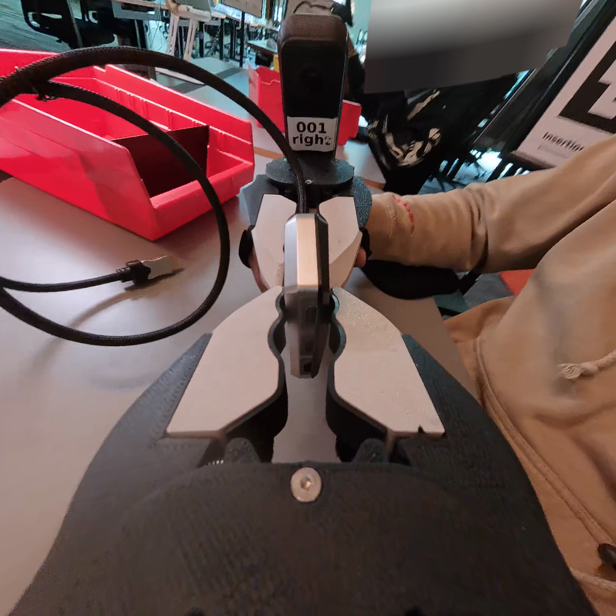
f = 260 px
**Question:** Estimate the camera's range to the wide grey desk at (66,350).
Options: 7.8 inches | 1.0 inches | 2.0 inches | 4.0 inches
**Answer:** 7.8 inches

**Question:** Would you say the beige fabric sleeve at (466,226) is behind the slim silver metal HDMI switch at (305,333), depth-wise, from the camera's view?
Options: Yes | No
**Answer:** Yes

**Question:** camera to the long red plastic bin at (186,213) distance pls
Options: 12.3 inches | 20.4 inches
**Answer:** 12.3 inches

**Question:** what depth is point (49,550) at
Options: 5.2 inches | 3.1 inches | 8.8 inches | 14.8 inches
**Answer:** 5.2 inches

**Question:** Please report the distance between the lens and point (441,513).
Options: 3.5 inches | 13.5 inches | 6.9 inches | 1.8 inches
**Answer:** 1.8 inches

**Question:** Tell me the distance between the beige fabric sleeve at (466,226) and the long red plastic bin at (186,213).
Options: 20.9 inches | 14.5 inches | 10.1 inches | 7.1 inches
**Answer:** 14.5 inches

**Question:** When you look at this photo, can you tell me which of the two, point (518,440) or point (348,424), is positioned farther away from the camera that took it?
Options: point (518,440) | point (348,424)
**Answer:** point (518,440)

**Question:** distance from camera to point (135,364)?
Options: 15.5 inches | 29.9 inches | 4.2 inches | 8.0 inches
**Answer:** 8.0 inches

